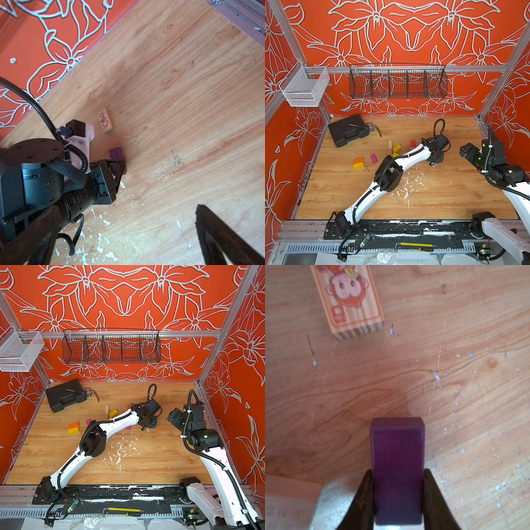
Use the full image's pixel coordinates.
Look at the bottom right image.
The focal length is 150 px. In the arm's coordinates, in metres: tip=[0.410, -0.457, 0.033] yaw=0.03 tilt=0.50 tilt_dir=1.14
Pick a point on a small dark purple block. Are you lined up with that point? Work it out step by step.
Small dark purple block: at (397, 459)
Where the gripper would land: (399, 476)
Offset right in the image: about -0.004 m
Offset up in the image: about 0.017 m
Image right, in the arm's axes = (cos(yaw), sin(yaw)) = (cos(0.03), sin(0.03)) = (1.000, 0.030)
Image up, in the arm's axes = (-sin(yaw), cos(yaw)) = (-0.030, 1.000)
Move = offset right * image right + offset up * image up = -0.004 * (1.000, 0.030) + 0.017 * (-0.030, 1.000) = (-0.005, 0.017) m
Goal = tip + move = (0.410, -0.457) + (-0.005, 0.017) = (0.405, -0.440) m
Distance to move = sqrt((-0.005)^2 + 0.017^2) = 0.018 m
Lined up (within 0.02 m)? 0.018 < 0.02, so yes
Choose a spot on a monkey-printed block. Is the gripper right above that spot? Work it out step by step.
Monkey-printed block: at (350, 299)
Where the gripper would land: (399, 476)
Offset right in the image: about -0.028 m
Offset up in the image: about 0.098 m
Image right, in the arm's axes = (cos(yaw), sin(yaw)) = (cos(0.03), sin(0.03)) = (1.000, 0.030)
Image up, in the arm's axes = (-sin(yaw), cos(yaw)) = (-0.030, 1.000)
Move = offset right * image right + offset up * image up = -0.028 * (1.000, 0.030) + 0.098 * (-0.030, 1.000) = (-0.031, 0.097) m
Goal = tip + move = (0.410, -0.457) + (-0.031, 0.097) = (0.379, -0.360) m
Distance to move = sqrt((-0.031)^2 + 0.097^2) = 0.102 m
Lined up (within 0.02 m)? 0.102 >= 0.02, so no
